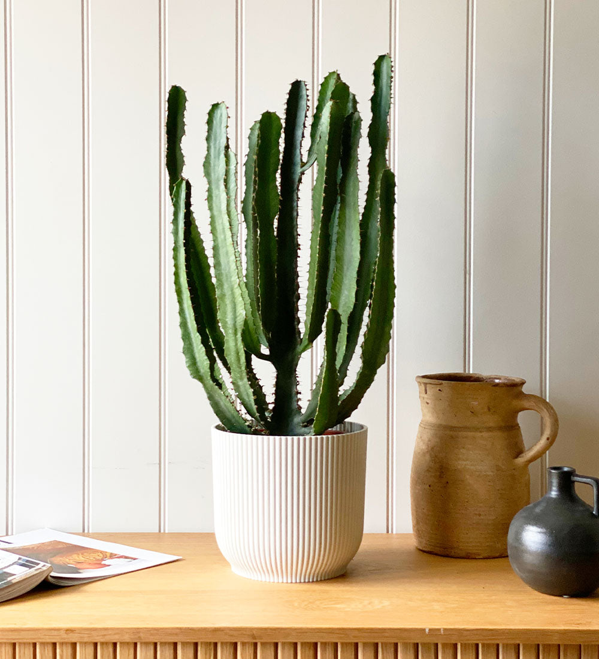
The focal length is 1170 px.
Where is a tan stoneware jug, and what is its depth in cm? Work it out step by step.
Position in the image: (472, 461)
Opposite edges: (454, 556), (487, 375)
Size in the image = √((487 − 454)² + (556 − 375)²) = 184 px
Real size ≈ 26.3 cm
Distance from the camera = focal length × real size / size in the image = 1170 × 26.3 / 184 = 167.2 cm
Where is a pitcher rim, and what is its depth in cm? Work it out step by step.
Position in the image: (471, 379)
Opposite edges: (416, 377), (525, 381)
Size in the image = √((525 − 416)² + (381 − 377)²) = 109 px
Real size ≈ 16.4 cm
Distance from the camera = focal length × real size / size in the image = 1170 × 16.4 / 109 = 176.0 cm
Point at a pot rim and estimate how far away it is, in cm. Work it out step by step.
Position in the image: (291, 437)
Opposite edges: (212, 429), (366, 430)
Size in the image = √((366 − 212)² + (430 − 429)²) = 154 px
Real size ≈ 21.4 cm
Distance from the camera = focal length × real size / size in the image = 1170 × 21.4 / 154 = 162.6 cm
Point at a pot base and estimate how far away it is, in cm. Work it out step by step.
Position in the image: (289, 577)
Opposite edges: (232, 571), (344, 573)
Size in the image = √((344 − 232)² + (573 − 571)²) = 112 px
Real size ≈ 15.0 cm
Distance from the camera = focal length × real size / size in the image = 1170 × 15.0 / 112 = 156.7 cm
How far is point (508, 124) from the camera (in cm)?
181.1
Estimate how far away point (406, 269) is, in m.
1.82
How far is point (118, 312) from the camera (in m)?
1.83
